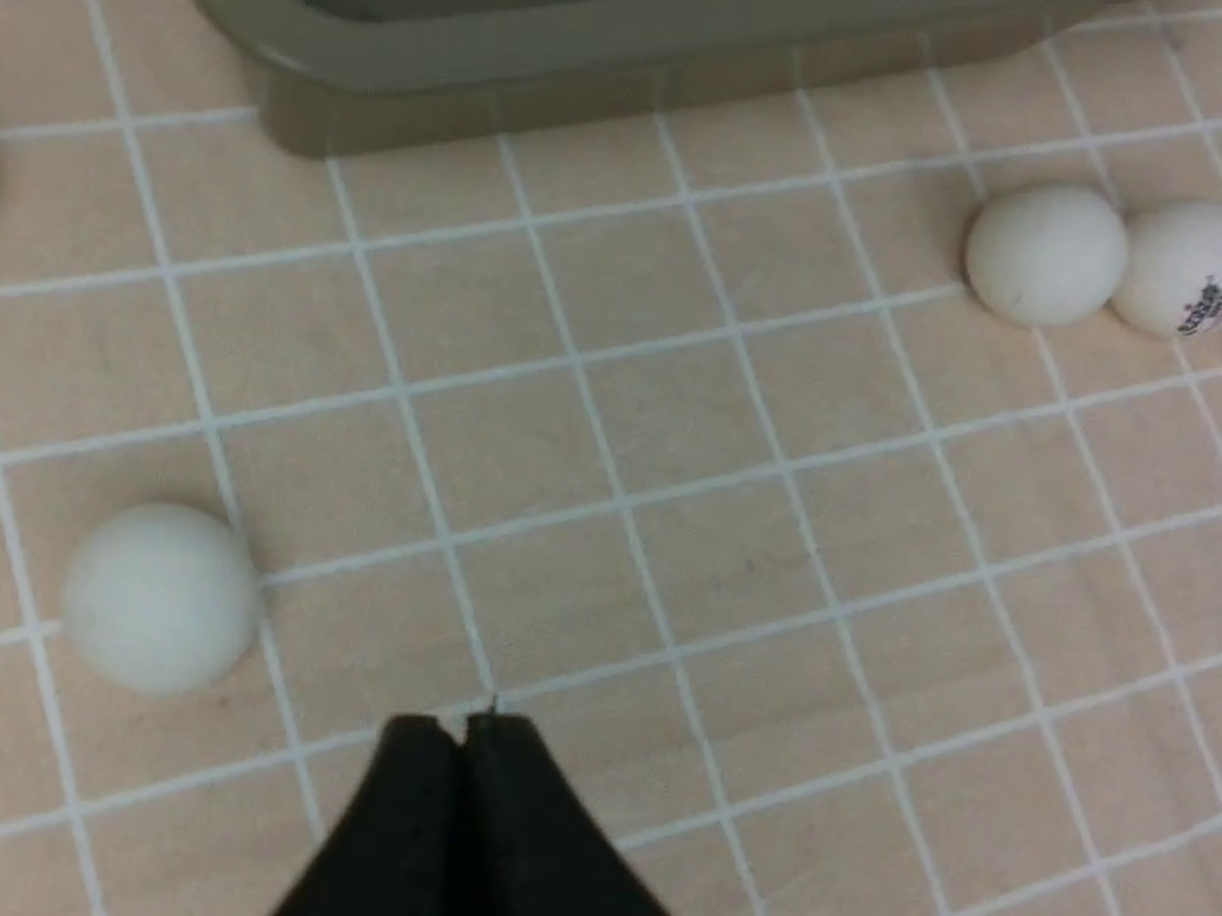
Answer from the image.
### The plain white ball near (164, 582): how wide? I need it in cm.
3.8 cm

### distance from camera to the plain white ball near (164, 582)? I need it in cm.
26.2 cm

